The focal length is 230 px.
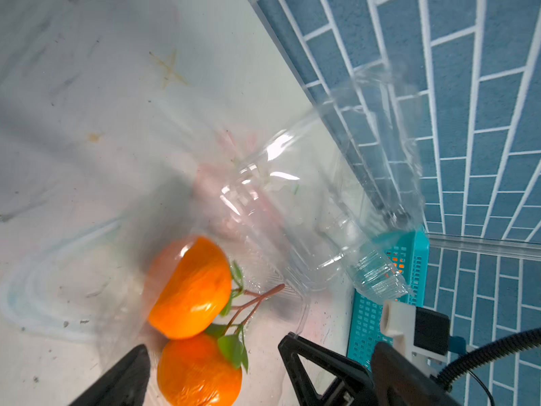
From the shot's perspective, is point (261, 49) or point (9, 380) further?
point (261, 49)

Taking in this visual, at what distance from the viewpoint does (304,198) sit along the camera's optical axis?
33.6cm

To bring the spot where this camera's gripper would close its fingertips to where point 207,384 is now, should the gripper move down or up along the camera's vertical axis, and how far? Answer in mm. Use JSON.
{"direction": "down", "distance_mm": 58}

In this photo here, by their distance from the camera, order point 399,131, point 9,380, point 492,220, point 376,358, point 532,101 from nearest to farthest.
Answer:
point 376,358
point 9,380
point 532,101
point 399,131
point 492,220

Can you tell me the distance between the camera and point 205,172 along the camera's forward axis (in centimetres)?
20.4

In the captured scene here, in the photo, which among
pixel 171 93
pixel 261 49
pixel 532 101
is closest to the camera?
pixel 171 93

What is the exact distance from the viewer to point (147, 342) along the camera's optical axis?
165 millimetres

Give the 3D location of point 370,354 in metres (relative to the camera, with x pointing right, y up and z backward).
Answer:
(0.202, -0.289, -0.454)

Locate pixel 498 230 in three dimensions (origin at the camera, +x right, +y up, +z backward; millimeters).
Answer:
(580, -66, -598)

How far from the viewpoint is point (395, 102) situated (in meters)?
0.35

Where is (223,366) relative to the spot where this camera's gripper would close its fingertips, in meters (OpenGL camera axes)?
(-0.030, -0.053, -0.062)

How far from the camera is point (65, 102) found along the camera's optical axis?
13.0cm

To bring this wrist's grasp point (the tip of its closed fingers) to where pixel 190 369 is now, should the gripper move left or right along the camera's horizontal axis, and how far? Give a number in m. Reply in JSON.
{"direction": "left", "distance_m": 0.050}

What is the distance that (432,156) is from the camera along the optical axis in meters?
0.43

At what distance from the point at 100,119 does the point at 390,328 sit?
0.803 ft

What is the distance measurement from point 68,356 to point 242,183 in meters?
0.18

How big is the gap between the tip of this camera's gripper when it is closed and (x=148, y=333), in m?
0.12

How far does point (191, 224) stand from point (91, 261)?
2.89 inches

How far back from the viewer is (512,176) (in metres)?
0.42

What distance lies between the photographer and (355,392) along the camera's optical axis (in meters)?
0.18

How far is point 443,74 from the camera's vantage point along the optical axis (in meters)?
0.29

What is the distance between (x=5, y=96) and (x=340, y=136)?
41.3cm

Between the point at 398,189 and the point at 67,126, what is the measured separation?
0.59 m

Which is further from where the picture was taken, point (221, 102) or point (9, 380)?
point (221, 102)

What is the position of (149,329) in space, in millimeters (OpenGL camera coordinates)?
(-93, -91, -166)

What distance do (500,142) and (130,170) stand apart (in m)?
0.49
